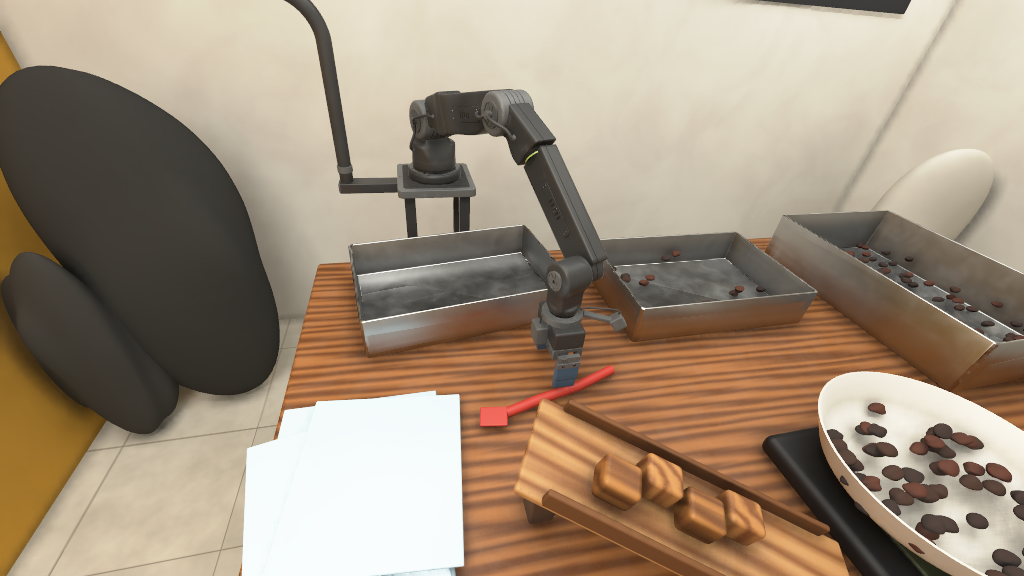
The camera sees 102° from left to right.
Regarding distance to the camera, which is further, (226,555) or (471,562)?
(226,555)

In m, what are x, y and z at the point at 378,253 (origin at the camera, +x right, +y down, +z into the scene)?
(-0.308, -0.080, 0.958)

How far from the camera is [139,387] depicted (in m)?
1.28

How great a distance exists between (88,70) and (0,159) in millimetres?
447

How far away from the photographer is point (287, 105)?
1.43m

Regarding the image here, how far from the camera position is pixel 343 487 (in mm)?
561

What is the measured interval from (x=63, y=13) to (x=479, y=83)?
120.4 cm

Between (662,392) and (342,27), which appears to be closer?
(662,392)

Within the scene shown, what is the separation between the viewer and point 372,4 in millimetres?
1321

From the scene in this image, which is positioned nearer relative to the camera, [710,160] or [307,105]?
[307,105]

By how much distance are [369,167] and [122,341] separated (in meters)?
0.94

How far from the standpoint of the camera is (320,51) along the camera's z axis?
2.896ft

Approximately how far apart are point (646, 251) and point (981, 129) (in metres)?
1.80

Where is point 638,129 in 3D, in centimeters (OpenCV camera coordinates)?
(54.2, -67.9, 177.5)

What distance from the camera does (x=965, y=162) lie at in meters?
1.59

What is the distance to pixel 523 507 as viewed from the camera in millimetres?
571

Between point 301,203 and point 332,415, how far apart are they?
124.5 centimetres

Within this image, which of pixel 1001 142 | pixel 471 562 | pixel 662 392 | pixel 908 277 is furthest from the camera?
pixel 1001 142

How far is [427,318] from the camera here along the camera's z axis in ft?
2.52

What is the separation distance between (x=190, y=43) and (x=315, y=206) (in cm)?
60.6

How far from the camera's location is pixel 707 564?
44.4 cm

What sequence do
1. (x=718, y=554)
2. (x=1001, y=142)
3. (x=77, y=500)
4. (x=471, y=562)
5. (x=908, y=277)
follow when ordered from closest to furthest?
(x=718, y=554) < (x=471, y=562) < (x=908, y=277) < (x=77, y=500) < (x=1001, y=142)

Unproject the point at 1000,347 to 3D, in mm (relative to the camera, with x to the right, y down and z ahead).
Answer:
(872, 106, 740)
